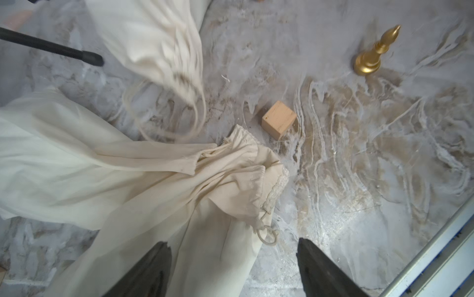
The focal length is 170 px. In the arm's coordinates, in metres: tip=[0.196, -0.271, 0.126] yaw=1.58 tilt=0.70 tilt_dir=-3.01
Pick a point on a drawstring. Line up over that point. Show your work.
Drawstring: pixel (270, 230)
Spot straight below the gripper: (244, 219)
Offset right in the picture: about 0.032 m
Offset up in the picture: about -0.011 m
Picture right, in the arm's axes = (cos(yaw), sin(yaw)) = (cos(1.58), sin(1.58)) = (-0.009, 1.000)
Picture up, in the arm's axes = (-sin(yaw), cos(yaw)) = (-1.000, -0.009)
Move = offset right * picture right + offset up * picture up = 0.032 * (-0.009, 1.000) + (-0.011) * (-1.000, -0.009) = (0.011, 0.032) m
Goal = tip + move = (0.196, -0.271) + (0.011, 0.032) = (0.207, -0.239) m
Length of the move = sqrt(0.011^2 + 0.032^2) = 0.034 m
Lined up before the move (within 0.02 m)? 0.034 >= 0.02, so no
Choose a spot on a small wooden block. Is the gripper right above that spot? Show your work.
Small wooden block: pixel (279, 119)
Spot straight below the gripper: (244, 219)
Offset right in the picture: about 0.045 m
Offset up in the picture: about 0.111 m
Picture right, in the arm's axes = (cos(yaw), sin(yaw)) = (cos(1.58), sin(1.58)) = (-0.009, 1.000)
Picture up, in the arm's axes = (-sin(yaw), cos(yaw)) = (-1.000, -0.009)
Move = offset right * picture right + offset up * picture up = 0.045 * (-0.009, 1.000) + 0.111 * (-1.000, -0.009) = (-0.111, 0.044) m
Goal = tip + move = (0.196, -0.271) + (-0.111, 0.044) = (0.085, -0.227) m
Length of the move = sqrt((-0.111)^2 + 0.044^2) = 0.119 m
Lined up (within 0.02 m)? 0.119 >= 0.02, so no
